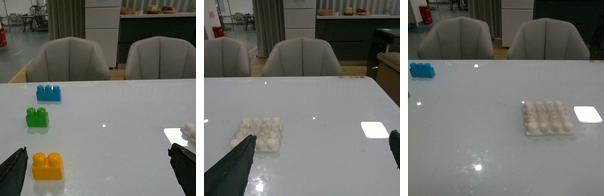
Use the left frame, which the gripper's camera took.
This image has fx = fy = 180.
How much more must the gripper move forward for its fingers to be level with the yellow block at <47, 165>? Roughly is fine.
7 inches
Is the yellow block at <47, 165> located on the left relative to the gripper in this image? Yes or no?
yes
